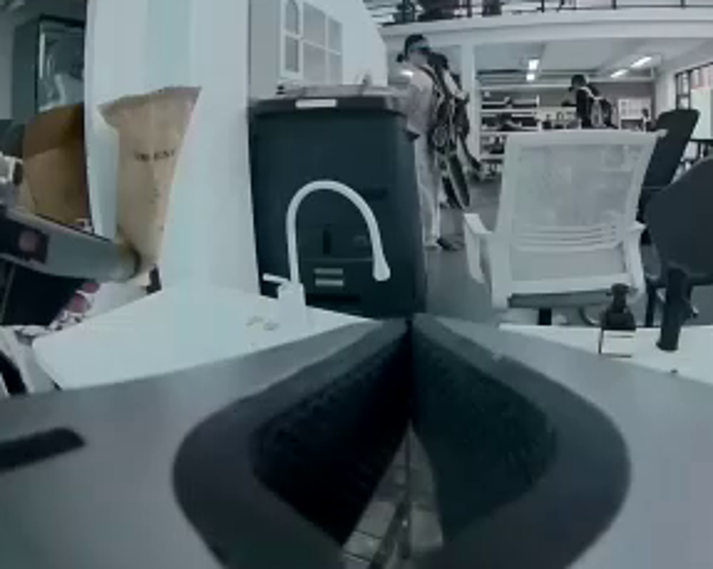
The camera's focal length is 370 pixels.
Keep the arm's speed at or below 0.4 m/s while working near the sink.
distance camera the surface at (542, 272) 102.5 centimetres
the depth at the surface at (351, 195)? 65.4 centimetres
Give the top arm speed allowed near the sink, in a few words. 0.4 m/s
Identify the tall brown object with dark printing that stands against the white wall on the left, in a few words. a brown paper bag
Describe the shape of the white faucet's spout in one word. Curved
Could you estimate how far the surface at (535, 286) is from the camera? 101.8 centimetres
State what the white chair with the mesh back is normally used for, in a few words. sitting on
